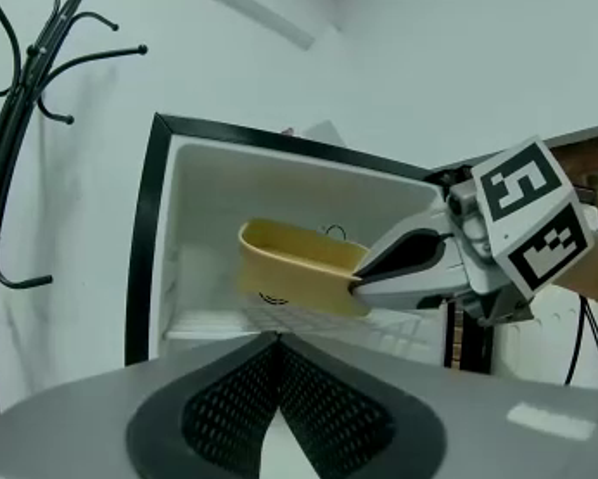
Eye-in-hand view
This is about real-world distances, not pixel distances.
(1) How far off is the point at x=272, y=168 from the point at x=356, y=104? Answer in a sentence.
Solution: The point at x=356, y=104 and the point at x=272, y=168 are 0.938 m apart.
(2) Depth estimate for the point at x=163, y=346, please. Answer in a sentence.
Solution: The distance from the camera to the point at x=163, y=346 is 0.224 m.
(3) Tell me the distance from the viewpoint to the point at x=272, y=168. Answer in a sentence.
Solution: Relative to the camera, the point at x=272, y=168 sits at a depth of 0.288 m.
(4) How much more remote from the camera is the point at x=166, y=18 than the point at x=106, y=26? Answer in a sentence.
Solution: In this image, the point at x=166, y=18 is behind the point at x=106, y=26 by roughly 0.115 m.
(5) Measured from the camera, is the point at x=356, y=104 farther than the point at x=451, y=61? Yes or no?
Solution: yes
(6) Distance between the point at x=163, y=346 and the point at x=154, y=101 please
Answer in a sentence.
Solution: A straight line from the point at x=163, y=346 to the point at x=154, y=101 would be 0.669 m long.
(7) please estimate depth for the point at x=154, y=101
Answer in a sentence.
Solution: The scene depth at the point at x=154, y=101 is 0.596 m.
